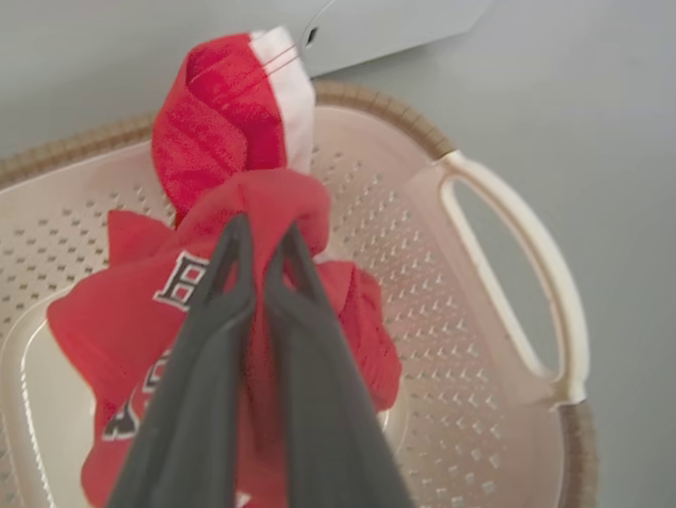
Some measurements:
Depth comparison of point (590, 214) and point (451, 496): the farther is point (590, 214).
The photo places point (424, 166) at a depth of 25 centimeters.
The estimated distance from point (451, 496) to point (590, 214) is 26 centimeters.
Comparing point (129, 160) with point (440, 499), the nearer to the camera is point (129, 160).
